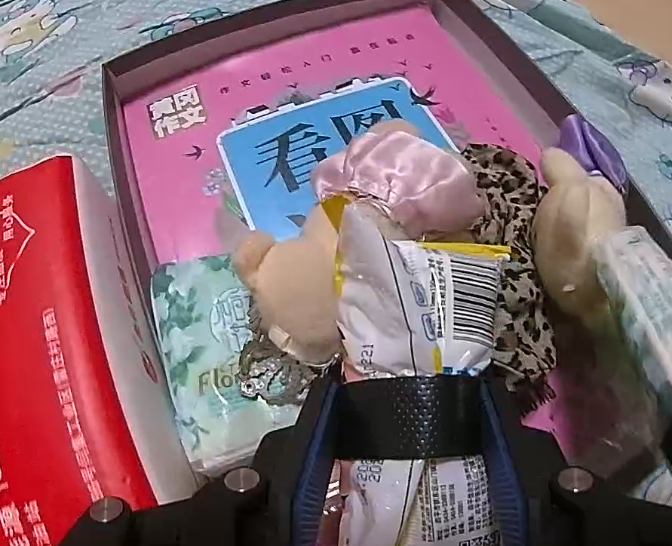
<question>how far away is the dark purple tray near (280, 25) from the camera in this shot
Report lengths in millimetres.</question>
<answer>~255 mm</answer>
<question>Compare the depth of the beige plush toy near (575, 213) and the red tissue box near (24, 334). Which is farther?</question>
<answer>the beige plush toy</answer>
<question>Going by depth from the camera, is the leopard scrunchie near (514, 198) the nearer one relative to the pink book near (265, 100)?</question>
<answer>yes</answer>
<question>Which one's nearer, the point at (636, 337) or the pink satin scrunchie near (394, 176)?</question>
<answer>the point at (636, 337)</answer>
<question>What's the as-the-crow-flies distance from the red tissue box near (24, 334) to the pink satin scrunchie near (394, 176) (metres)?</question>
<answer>~0.128 m</answer>
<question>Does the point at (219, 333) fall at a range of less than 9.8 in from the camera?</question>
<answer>yes</answer>
